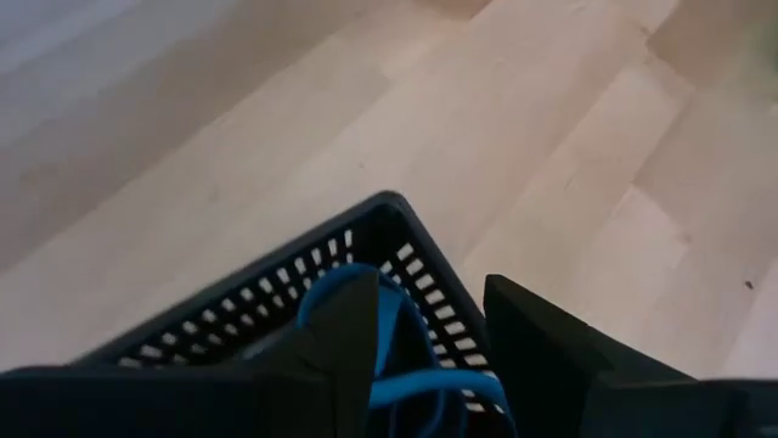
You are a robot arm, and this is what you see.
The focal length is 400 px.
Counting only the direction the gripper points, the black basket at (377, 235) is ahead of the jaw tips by 6.6 centimetres.
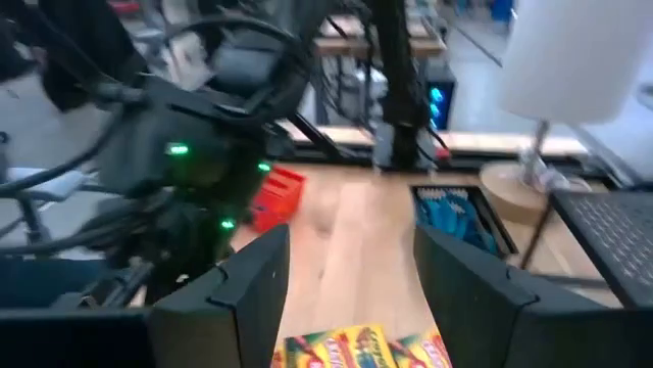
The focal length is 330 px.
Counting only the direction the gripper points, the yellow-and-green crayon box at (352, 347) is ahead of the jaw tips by 16.3 centimetres.
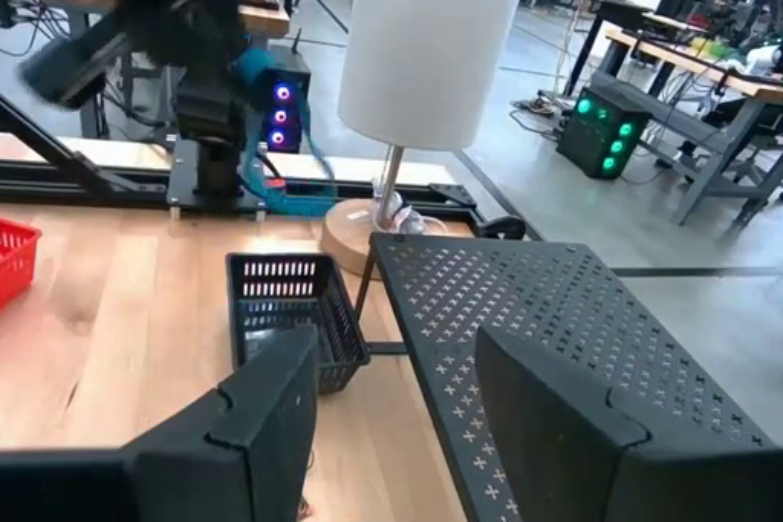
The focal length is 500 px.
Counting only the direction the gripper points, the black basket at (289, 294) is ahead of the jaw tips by 39.2 centimetres.
